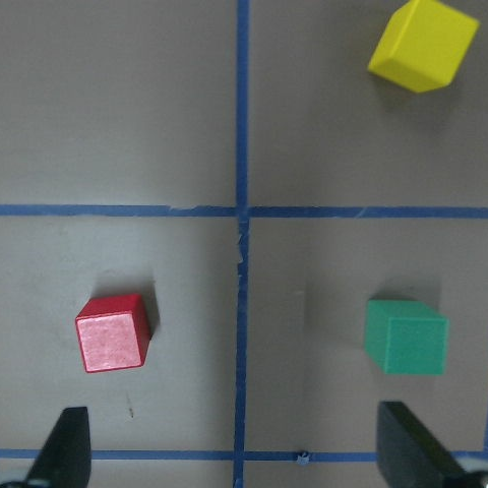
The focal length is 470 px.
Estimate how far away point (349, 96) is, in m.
0.37
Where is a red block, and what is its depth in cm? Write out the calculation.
Position in the image: (114, 334)
Edges: (109, 296), (118, 368)
Size in pixels = √((118 - 109)² + (368 - 296)²) = 73 px
Real size ≈ 6.0 cm
Depth = focal length · real size / size in pixels = 470 · 6.0 / 73 = 38.6 cm
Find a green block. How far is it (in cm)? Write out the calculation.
Position in the image: (406, 340)
Edges: (405, 373), (408, 301)
Size in pixels = √((408 - 405)² + (373 - 301)²) = 72 px
Real size ≈ 5.9 cm
Depth = focal length · real size / size in pixels = 470 · 5.9 / 72 = 38.5 cm
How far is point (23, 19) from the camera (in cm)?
35.6
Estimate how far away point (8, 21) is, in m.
0.36
